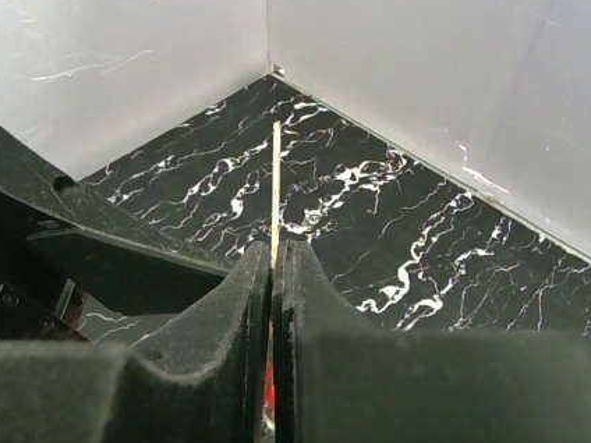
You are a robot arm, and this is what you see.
Operator: Which of pixel (555,68) or pixel (226,53) is the shorter distance from the camera?
Robot: pixel (555,68)
Operator: What's the depth of pixel (285,16) in this frame (metres)?
Robot: 0.82
Operator: Camera distance of pixel (151,61) (metres)?
Robot: 0.73
